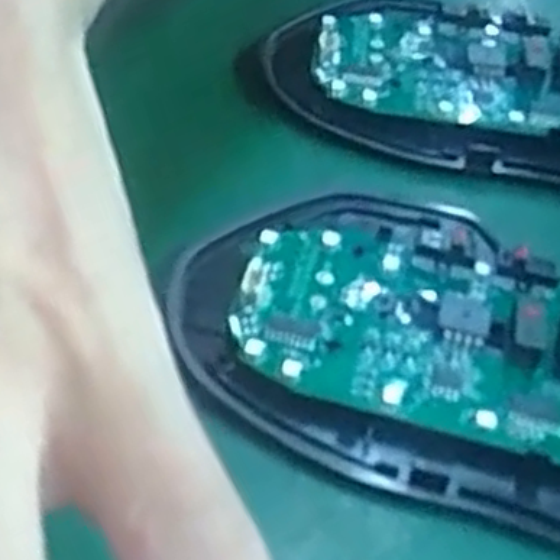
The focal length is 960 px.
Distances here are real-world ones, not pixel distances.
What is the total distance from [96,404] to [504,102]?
172 millimetres

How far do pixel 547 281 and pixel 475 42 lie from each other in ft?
0.290

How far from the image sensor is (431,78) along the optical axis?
9.94 inches

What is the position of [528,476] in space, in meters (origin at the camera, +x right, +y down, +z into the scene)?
(0.044, 0.035, 0.177)

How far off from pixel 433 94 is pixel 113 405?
0.546 ft

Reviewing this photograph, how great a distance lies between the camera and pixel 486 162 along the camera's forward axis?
0.785 ft

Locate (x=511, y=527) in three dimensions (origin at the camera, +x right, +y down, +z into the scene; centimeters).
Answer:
(4.0, 4.3, 17.5)

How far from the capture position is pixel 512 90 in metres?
0.250

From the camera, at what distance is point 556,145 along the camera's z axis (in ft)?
0.794

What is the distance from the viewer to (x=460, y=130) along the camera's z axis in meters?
0.242

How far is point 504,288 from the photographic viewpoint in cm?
20.2

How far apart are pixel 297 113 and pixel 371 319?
0.073 m

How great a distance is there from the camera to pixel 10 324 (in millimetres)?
105

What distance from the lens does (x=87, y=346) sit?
0.108 meters

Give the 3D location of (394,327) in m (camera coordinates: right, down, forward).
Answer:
(0.023, 0.009, 0.194)

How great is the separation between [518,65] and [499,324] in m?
0.091

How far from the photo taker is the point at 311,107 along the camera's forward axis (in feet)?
0.806
